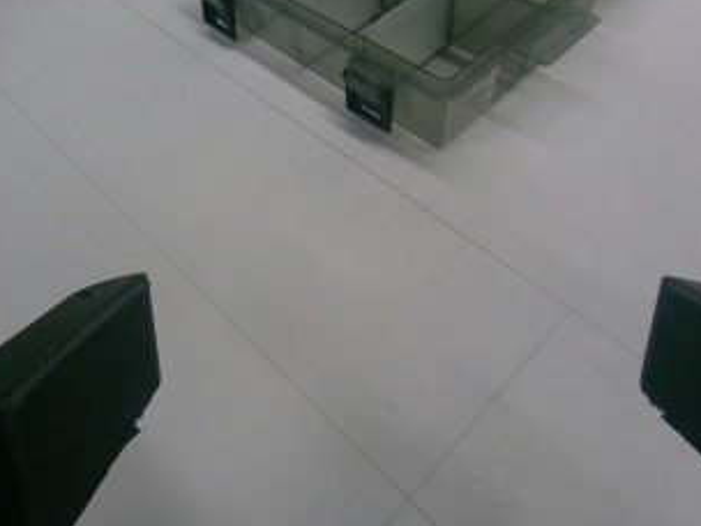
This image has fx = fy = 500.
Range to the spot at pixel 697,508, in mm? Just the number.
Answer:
153
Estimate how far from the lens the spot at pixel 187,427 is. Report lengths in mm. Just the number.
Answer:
180
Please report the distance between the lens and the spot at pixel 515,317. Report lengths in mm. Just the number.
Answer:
191
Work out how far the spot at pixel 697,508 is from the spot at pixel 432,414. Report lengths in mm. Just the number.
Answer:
85
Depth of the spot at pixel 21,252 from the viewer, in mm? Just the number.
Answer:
227
